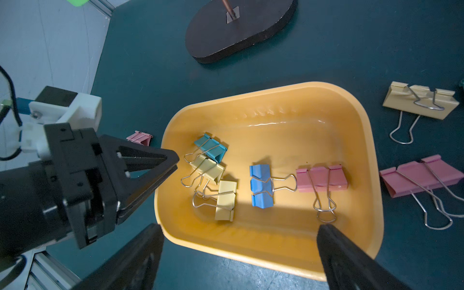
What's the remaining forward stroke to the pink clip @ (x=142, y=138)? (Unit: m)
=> roughly 0.251 m
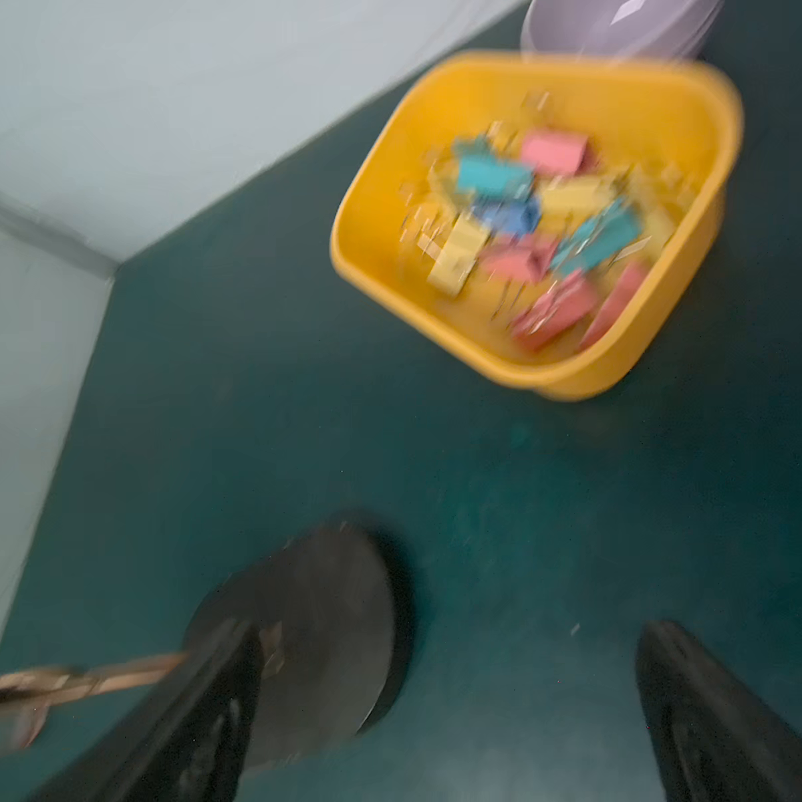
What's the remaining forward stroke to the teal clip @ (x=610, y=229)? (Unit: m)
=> roughly 0.216 m
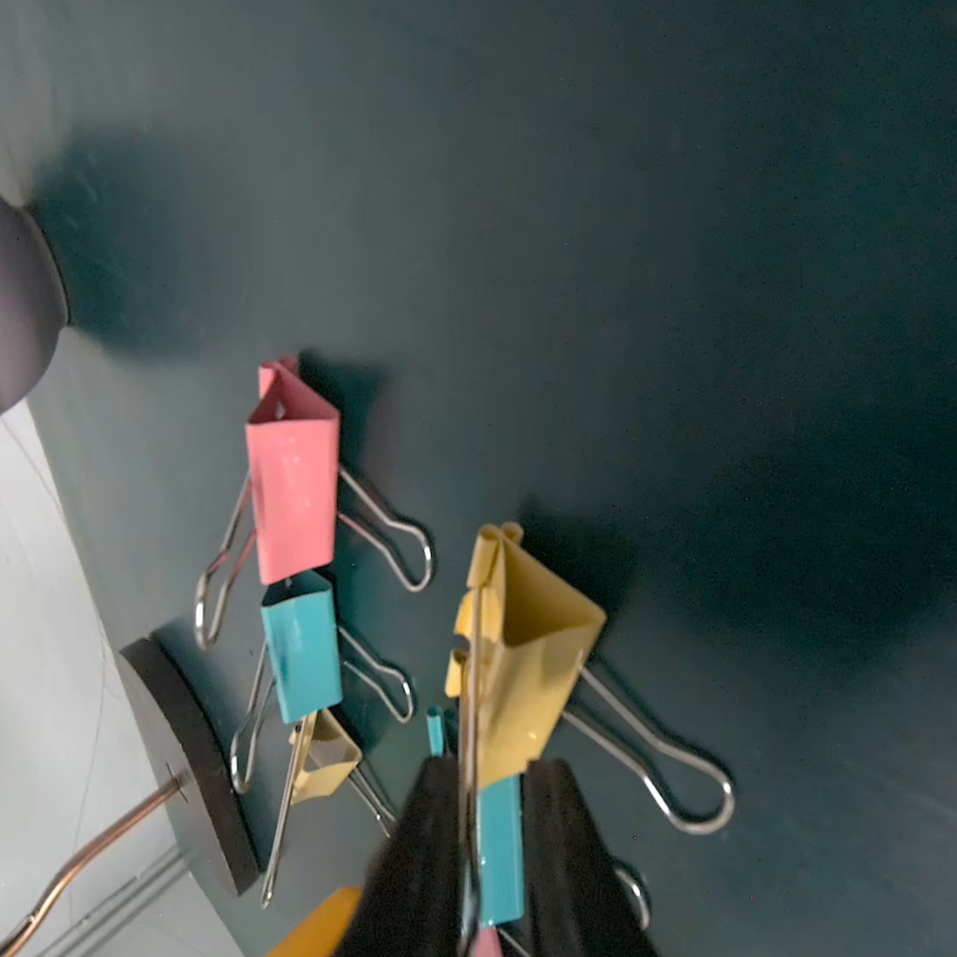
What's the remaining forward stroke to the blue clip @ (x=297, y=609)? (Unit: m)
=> roughly 0.077 m
